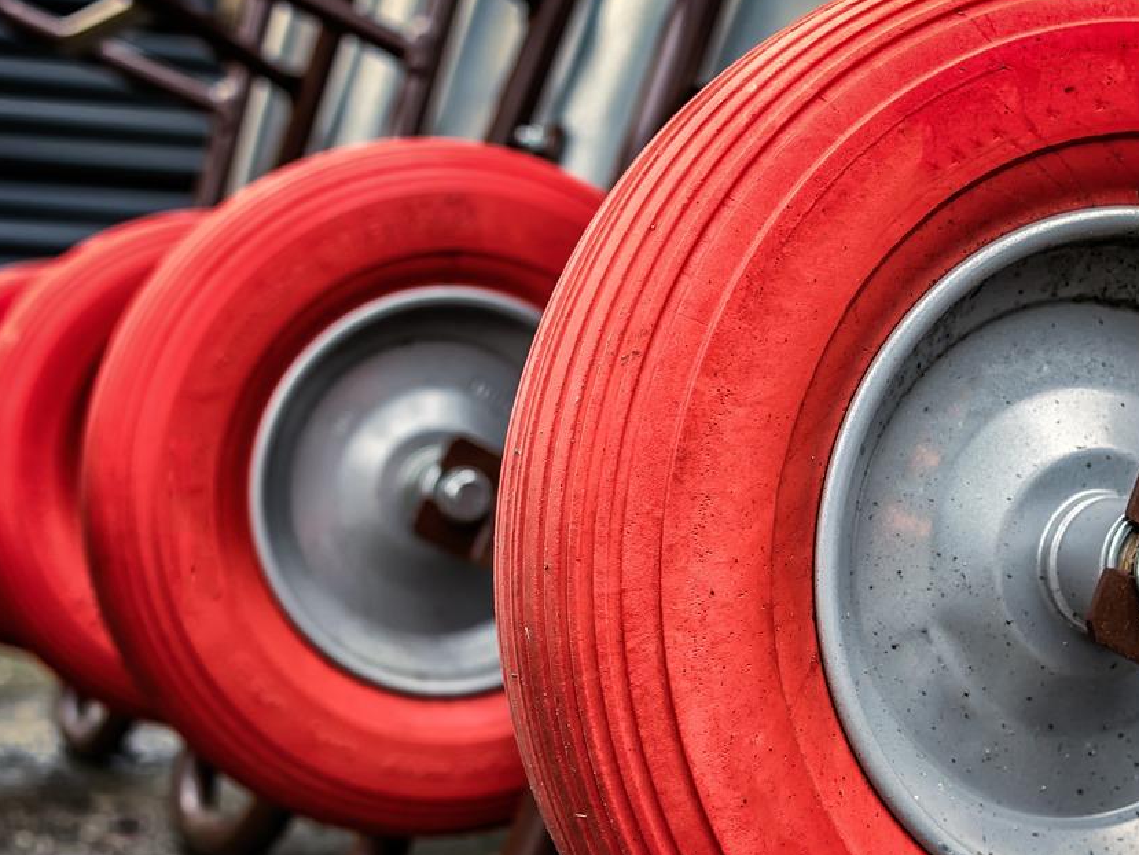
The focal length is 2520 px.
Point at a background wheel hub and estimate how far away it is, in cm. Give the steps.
Position in the image: (379, 484)
Endpoints: (368, 681), (411, 290)
Span in pixels = sqrt((411 - 368)^2 + (681 - 290)^2) = 393 px
Actual span ≈ 21.2 cm
Depth = focal length * actual span / span in pixels = 2520 * 21.2 / 393 = 135.9 cm
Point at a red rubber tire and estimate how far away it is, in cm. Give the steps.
Position in the image: (205, 473)
Endpoints: (264, 795), (337, 150)
Span in pixels = sqrt((337 - 264)^2 + (795 - 150)^2) = 649 px
Actual span ≈ 33.3 cm
Depth = focal length * actual span / span in pixels = 2520 * 33.3 / 649 = 129.3 cm
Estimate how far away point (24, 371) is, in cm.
176.5
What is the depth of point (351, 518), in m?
1.362
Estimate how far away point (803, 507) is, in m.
0.906
